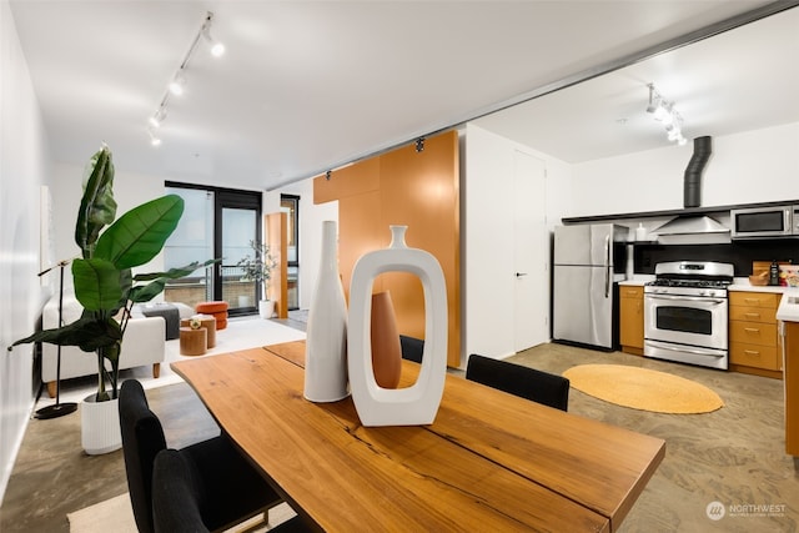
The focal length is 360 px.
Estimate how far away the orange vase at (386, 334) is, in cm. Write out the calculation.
Edges: (384, 291), (388, 388)
Actual size ≈ 27.1 cm
Size in pixels = √((388 - 384)² + (388 - 291)²) = 97 px
Depth = focal length × actual size / size in pixels = 360 × 27.1 / 97 = 100.6 cm
